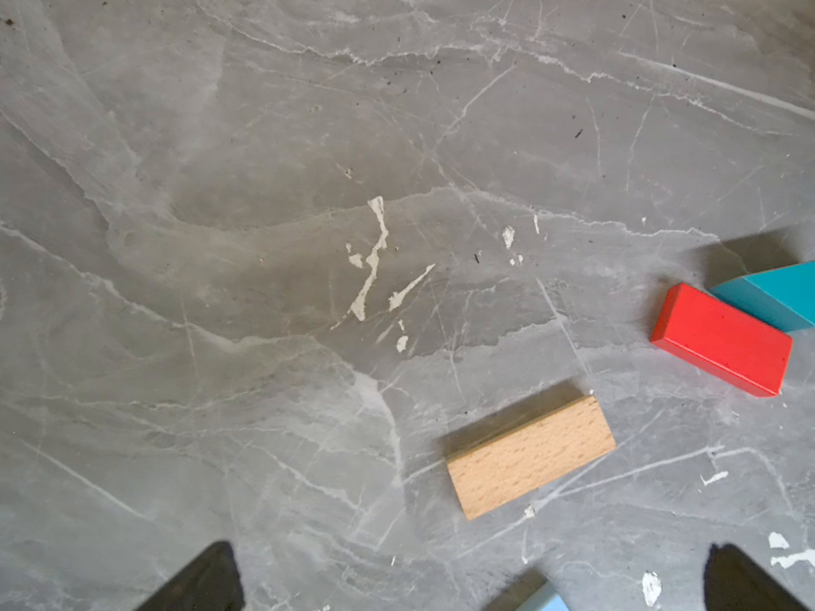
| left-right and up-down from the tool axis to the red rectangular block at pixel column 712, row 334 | 11.8 centimetres right and 2.5 centimetres down |
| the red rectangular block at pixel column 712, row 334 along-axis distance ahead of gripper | 13.2 centimetres |
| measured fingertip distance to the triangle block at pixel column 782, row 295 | 19.7 centimetres |
